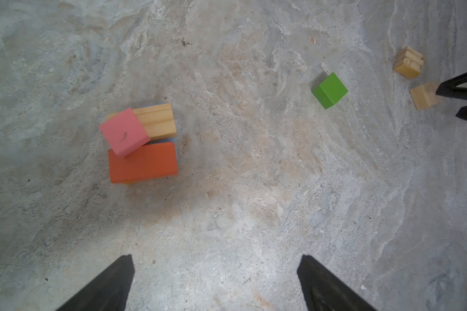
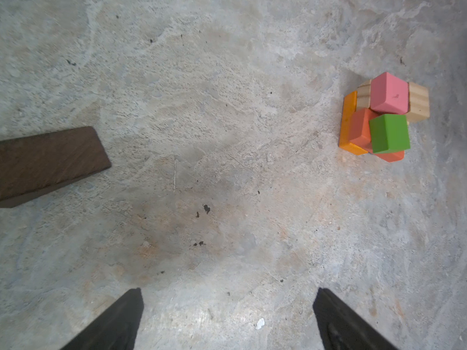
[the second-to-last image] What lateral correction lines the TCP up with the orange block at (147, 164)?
Left by 63mm.
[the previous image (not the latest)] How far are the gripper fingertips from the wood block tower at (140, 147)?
120mm.
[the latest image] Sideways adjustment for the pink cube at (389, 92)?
Right by 151mm.
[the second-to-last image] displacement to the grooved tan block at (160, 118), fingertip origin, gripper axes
Left by 53mm / up by 45mm / forward by 112mm.
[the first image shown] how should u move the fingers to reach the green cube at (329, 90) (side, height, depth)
Right by 146mm / up by 64mm / forward by 176mm.
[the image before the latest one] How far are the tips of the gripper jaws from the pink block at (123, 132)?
124mm.
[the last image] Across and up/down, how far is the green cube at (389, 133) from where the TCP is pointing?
Right by 147mm / up by 48mm.
